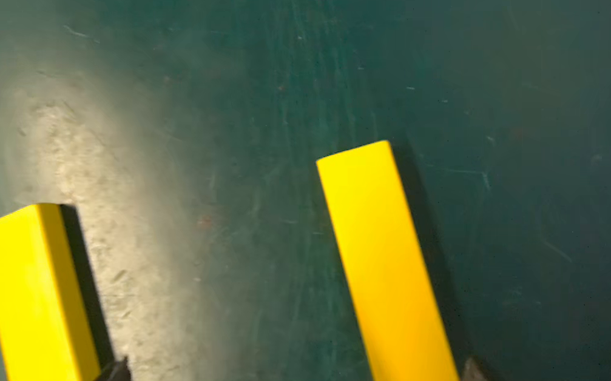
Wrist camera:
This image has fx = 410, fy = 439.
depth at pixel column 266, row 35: 19cm
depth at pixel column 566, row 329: 17cm
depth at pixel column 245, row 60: 19cm
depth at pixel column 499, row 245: 17cm
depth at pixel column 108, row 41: 19cm
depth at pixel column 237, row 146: 18cm
